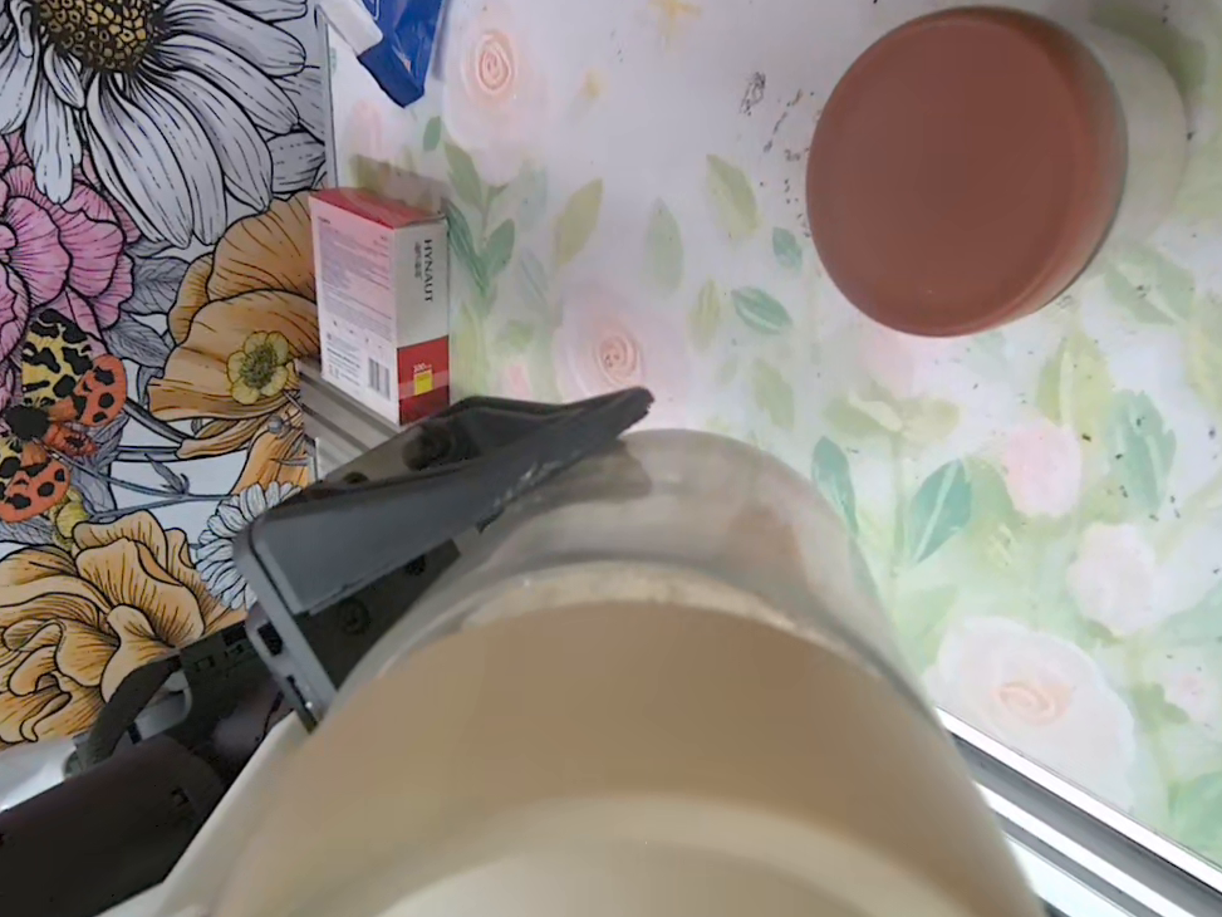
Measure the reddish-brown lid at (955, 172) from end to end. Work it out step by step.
Physical size ≈ 8.2 cm
Edge pixels: (806, 172), (1122, 172)
Size in the image = 1122 - 806 = 316 px
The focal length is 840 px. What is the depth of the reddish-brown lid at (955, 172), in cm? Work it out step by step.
Distance = focal length * physical size / size in the image = 840 * 8.2 / 316 = 21.8 cm
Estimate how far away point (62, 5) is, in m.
0.526
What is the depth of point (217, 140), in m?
0.617
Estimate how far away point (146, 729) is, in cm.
23.8
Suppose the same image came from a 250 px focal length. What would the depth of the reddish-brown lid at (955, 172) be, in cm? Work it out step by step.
Distance = focal length * physical size / size in the image = 250 * 8.2 / 316 = 6.5 cm
